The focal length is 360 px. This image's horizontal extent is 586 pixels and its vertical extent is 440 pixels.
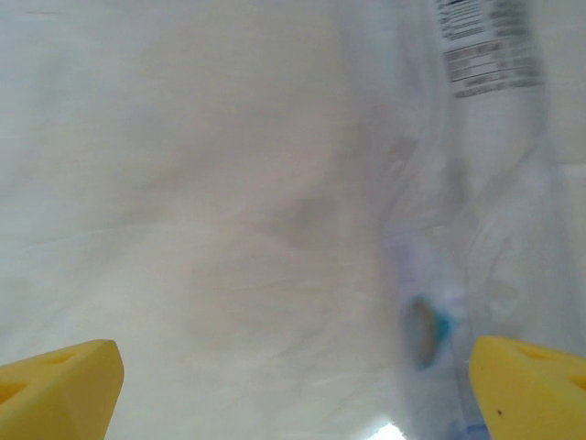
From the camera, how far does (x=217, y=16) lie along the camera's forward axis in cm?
14.8

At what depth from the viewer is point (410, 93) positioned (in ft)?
0.47

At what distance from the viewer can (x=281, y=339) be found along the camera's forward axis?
146mm

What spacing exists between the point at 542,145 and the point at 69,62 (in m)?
0.20

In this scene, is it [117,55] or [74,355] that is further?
[117,55]

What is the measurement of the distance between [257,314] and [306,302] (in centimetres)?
2.0

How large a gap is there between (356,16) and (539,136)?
8.8cm

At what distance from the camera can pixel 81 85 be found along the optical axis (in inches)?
5.89

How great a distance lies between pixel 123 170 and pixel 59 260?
0.05m

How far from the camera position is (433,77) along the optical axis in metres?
0.14

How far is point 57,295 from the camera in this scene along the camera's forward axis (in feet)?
0.49

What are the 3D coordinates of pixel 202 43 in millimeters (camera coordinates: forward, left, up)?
(148, 35, 73)

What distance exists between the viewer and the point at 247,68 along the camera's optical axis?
14.7 centimetres

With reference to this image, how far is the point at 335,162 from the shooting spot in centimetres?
14.5

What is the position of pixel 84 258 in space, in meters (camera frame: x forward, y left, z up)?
(0.149, 0.085, -0.015)

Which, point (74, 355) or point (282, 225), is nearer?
point (74, 355)

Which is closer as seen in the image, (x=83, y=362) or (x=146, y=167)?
(x=83, y=362)

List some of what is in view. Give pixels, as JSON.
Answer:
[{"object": "blurred clear bottle", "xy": [476, 230]}]
